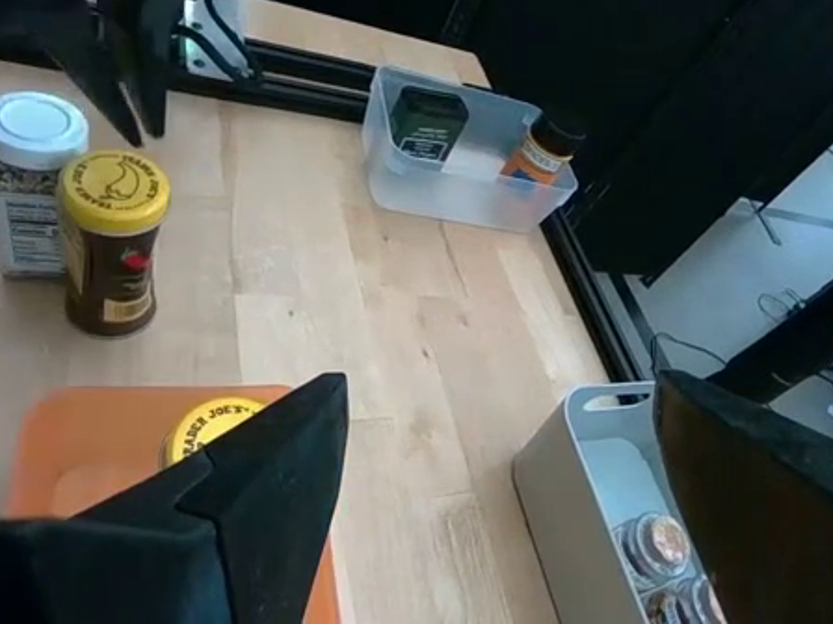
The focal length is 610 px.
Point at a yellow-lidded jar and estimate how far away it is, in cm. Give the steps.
Position in the image: (212, 409)
Edges: (162, 449), (246, 398)
Size in the image = sqrt((246 - 162)^2 + (449 - 398)^2) = 98 px
Physical size: about 3.6 cm
Depth = focal length * physical size / size in the image = 610 * 3.6 / 98 = 22.4 cm
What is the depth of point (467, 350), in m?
0.466
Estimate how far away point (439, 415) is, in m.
0.420
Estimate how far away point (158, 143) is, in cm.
46.2
